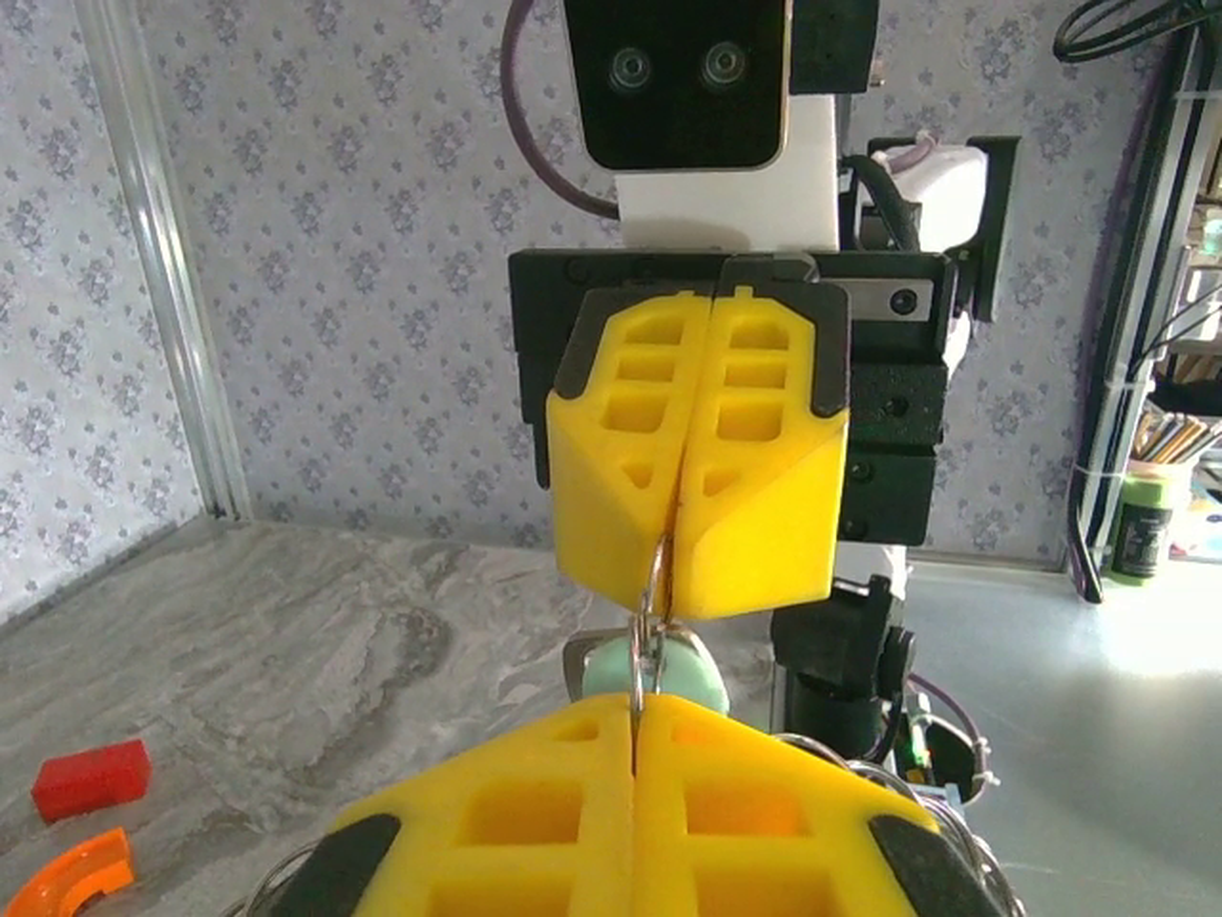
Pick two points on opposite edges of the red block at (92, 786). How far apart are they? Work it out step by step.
True span: about 4.0 cm
Opposite edges: (83, 752), (99, 809)
Span in the image = sqrt((99 - 83)^2 + (809 - 752)^2) = 59 px
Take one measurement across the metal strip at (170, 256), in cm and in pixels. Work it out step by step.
True span: about 5.0 cm
Opposite edges: (143, 263), (187, 252)
Span in the image = sqrt((187 - 143)^2 + (263 - 252)^2) = 45 px
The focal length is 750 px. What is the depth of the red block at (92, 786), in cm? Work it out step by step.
Distance = focal length * true span / span in the image = 750 * 4.0 / 59 = 50.8 cm
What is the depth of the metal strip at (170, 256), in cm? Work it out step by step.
Distance = focal length * true span / span in the image = 750 * 5.0 / 45 = 83.3 cm
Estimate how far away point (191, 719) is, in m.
0.594
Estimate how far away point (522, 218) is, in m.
0.786
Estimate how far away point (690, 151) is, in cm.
15.3
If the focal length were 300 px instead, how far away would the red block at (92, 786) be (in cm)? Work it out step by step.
Distance = focal length * true span / span in the image = 300 * 4.0 / 59 = 20.3 cm
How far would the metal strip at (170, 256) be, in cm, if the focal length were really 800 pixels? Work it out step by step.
Distance = focal length * true span / span in the image = 800 * 5.0 / 45 = 88.9 cm
